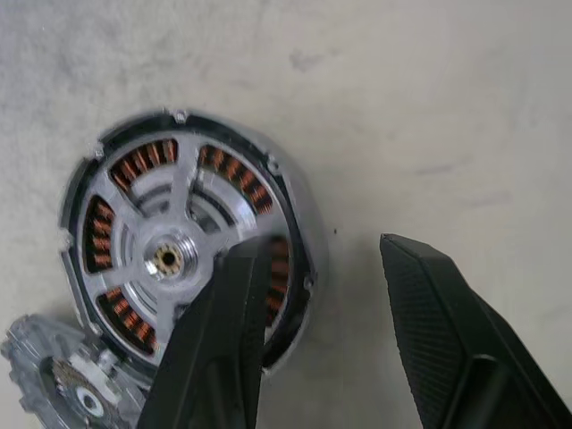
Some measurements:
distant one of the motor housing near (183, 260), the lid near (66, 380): the lid
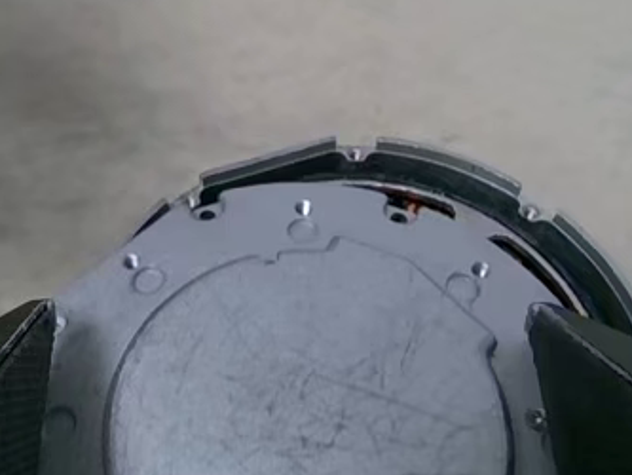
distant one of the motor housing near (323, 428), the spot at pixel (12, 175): the spot at pixel (12, 175)
